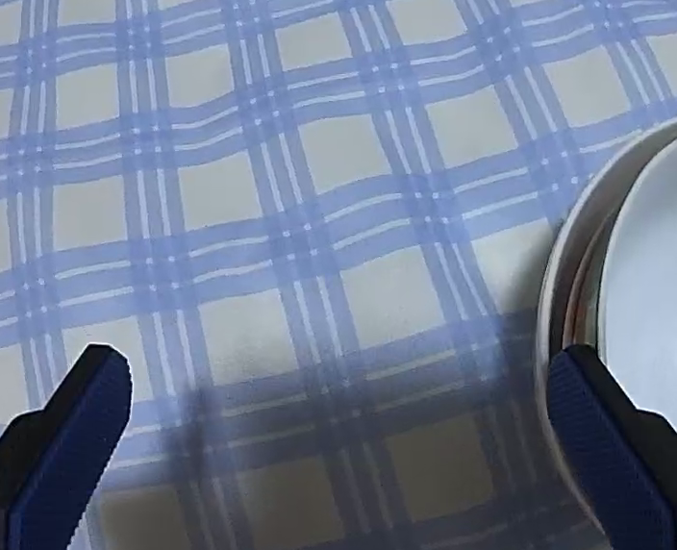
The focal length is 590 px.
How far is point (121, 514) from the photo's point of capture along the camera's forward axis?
0.578 feet

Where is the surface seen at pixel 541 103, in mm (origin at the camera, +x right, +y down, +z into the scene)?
(78, -64, 210)

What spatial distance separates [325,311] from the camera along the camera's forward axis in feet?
0.644

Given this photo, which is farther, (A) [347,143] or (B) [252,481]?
(A) [347,143]

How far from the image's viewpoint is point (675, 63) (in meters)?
0.204

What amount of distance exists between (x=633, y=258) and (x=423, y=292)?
7.2 cm

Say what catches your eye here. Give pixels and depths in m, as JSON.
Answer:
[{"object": "blue plaid sheet", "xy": [349, 143], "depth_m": 0.216}]

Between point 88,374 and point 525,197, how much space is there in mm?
158

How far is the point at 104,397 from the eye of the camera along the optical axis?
0.099 meters

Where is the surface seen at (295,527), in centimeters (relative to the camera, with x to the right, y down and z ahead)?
(-1.3, 8.1, 17.7)

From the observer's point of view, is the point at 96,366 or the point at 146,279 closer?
the point at 96,366

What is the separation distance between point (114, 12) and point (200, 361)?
16.8 cm

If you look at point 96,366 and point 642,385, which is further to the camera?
point 642,385

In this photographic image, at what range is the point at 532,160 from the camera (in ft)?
0.672

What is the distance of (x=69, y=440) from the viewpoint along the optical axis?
84 mm

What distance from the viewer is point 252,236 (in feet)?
0.681

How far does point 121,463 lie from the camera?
18.1cm

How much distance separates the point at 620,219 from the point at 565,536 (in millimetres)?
105
